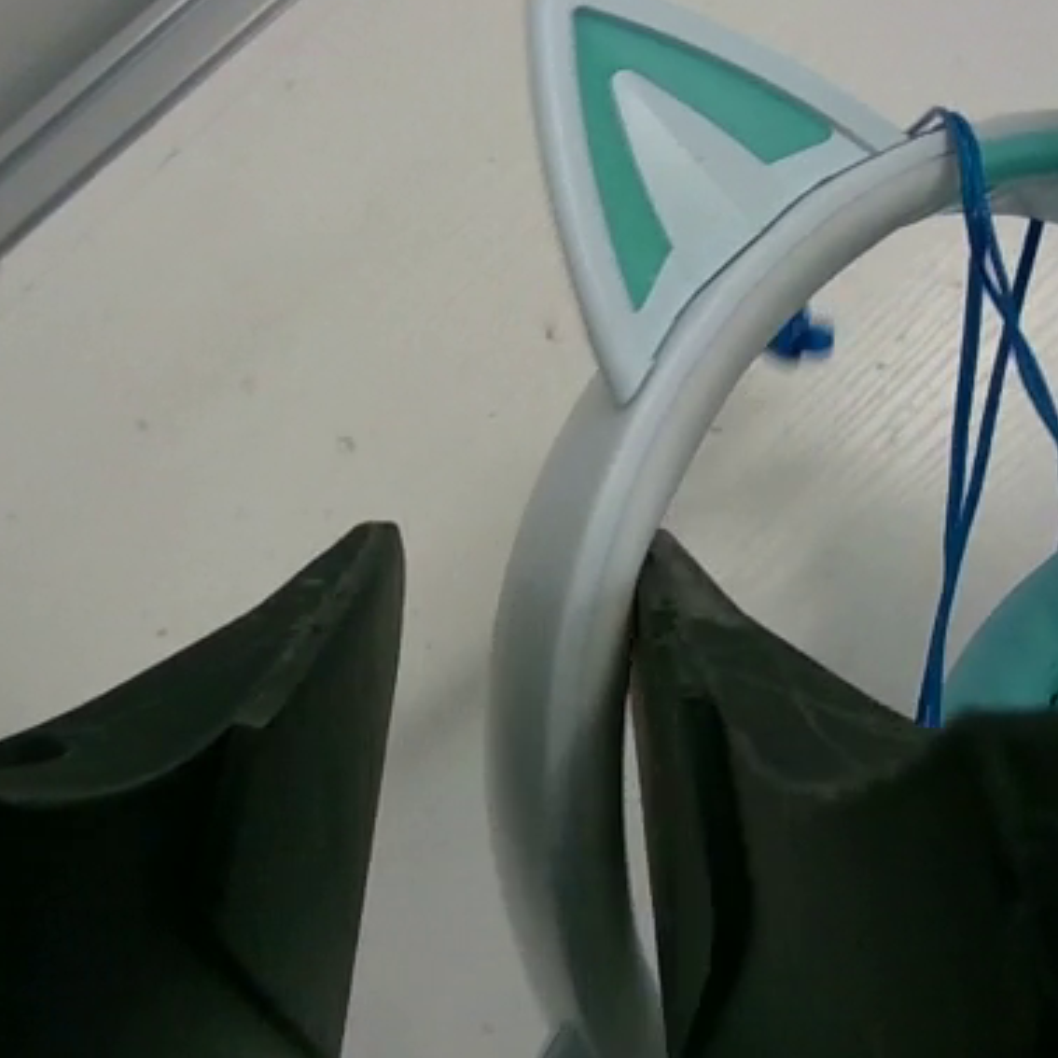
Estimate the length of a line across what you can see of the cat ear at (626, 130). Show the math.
Actual size ~ 3.7 cm
Opposite edges: (529, 31), (744, 251)
Apparent size = sqrt((744 - 529)**2 + (251 - 31)**2) = 308 px
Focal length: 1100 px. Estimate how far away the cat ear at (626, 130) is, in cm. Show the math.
Distance from the camera = focal length * actual size / apparent size = 1100 * 3.7 / 308 = 13.2 cm
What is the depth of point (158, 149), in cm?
44.9
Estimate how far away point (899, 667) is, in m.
0.383
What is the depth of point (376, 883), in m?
0.383
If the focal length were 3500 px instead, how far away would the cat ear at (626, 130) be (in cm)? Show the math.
Distance from the camera = focal length * actual size / apparent size = 3500 * 3.7 / 308 = 42.0 cm
